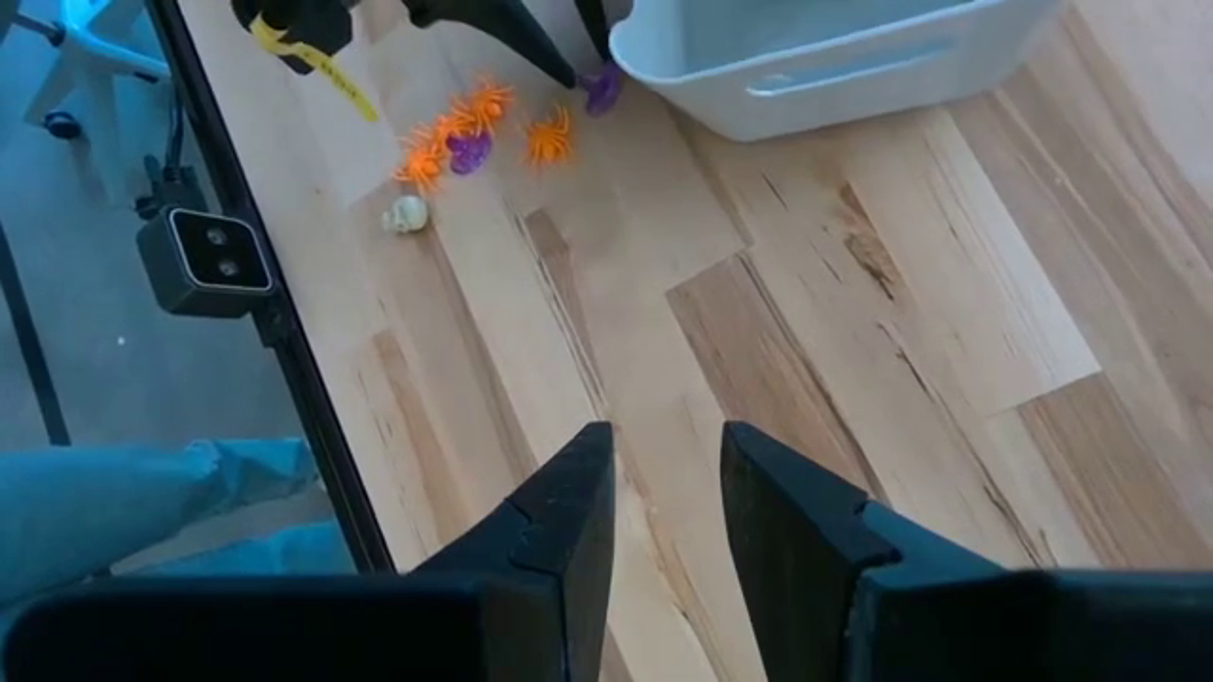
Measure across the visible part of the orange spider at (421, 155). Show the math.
Actual size ≈ 3.0 cm
Edges: (414, 183), (430, 127)
Size in the image = √((430 − 414)² + (183 − 127)²) = 58 px
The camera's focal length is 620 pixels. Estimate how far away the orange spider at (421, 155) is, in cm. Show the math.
Depth = focal length × actual size ÷ size in the image = 620 × 3.0 ÷ 58 = 32.1 cm
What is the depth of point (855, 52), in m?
0.183
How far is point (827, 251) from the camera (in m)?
0.250
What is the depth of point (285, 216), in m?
0.333
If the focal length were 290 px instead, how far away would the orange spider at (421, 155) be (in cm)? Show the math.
Depth = focal length × actual size ÷ size in the image = 290 × 3.0 ÷ 58 = 15.0 cm
